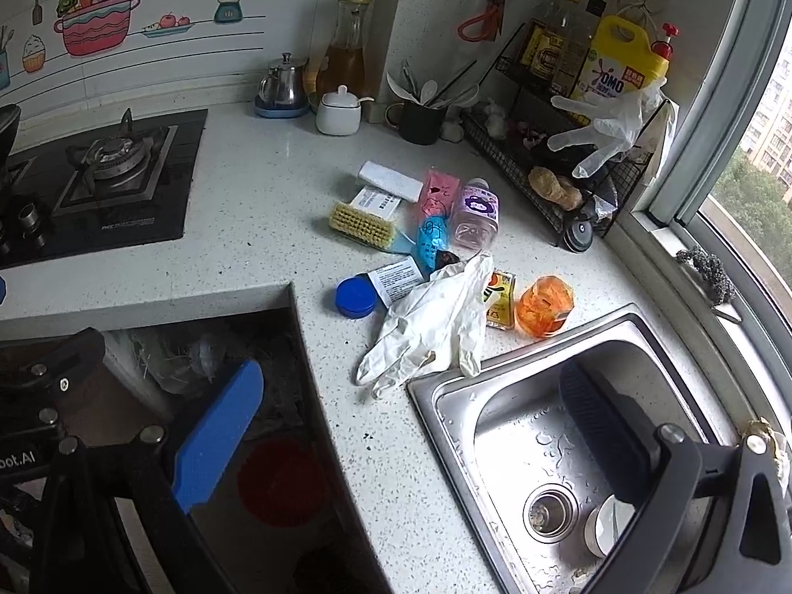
Operator: If this photo were rotated 180 degrees, which side of the blue round lid would the small yellow packet at x=501, y=304 be on: right or left?
[A] left
[B] right
Robot: [A]
Operator: If the blue round lid drifted to the right in the image and the orange plastic wrapper at x=544, y=305 didn't move, would the two get closer horizontally?
[A] no
[B] yes
Robot: [B]
Operator: If the items were numbered upward starting from the bottom of the picture, which of the orange plastic wrapper at x=544, y=305 or the pink pouch gets the smaller number?
[A] the pink pouch
[B] the orange plastic wrapper
Robot: [B]
